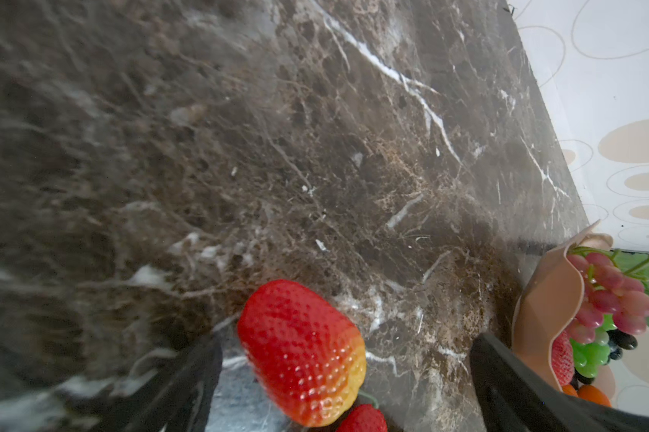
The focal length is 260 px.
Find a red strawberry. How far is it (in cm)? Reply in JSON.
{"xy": [303, 343], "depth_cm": 9.2}
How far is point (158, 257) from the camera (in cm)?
8.9
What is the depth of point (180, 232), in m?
0.093
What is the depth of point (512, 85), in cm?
29.7
